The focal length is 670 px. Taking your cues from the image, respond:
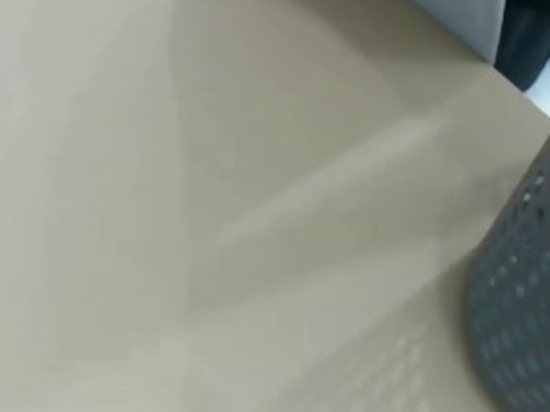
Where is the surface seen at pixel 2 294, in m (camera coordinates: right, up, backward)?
(-0.192, -0.055, -0.444)

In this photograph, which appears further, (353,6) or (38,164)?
(353,6)

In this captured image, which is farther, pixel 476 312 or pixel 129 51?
pixel 129 51

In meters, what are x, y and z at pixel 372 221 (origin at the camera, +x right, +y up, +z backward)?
(0.072, -0.011, -0.497)

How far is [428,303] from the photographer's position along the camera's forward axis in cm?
47.6

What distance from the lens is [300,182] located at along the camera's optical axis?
1.655 ft

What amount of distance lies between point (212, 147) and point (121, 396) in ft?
0.638

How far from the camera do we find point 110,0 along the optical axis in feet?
1.829

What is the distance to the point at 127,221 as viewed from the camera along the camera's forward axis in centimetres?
47.6

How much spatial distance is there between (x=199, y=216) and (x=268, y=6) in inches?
8.13

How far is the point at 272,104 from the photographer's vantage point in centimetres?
53.0

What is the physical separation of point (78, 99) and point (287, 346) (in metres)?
0.251

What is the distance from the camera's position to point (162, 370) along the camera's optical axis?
43.5 centimetres

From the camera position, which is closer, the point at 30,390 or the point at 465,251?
the point at 30,390

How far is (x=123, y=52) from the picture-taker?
53.5 cm

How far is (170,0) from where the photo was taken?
564 millimetres

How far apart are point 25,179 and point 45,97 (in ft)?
0.235

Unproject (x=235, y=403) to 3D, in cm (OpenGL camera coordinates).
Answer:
(-2.8, -12.9, -43.2)

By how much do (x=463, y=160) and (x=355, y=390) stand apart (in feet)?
0.688

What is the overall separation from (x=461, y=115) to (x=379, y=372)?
0.231 metres

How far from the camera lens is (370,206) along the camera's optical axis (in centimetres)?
50.3
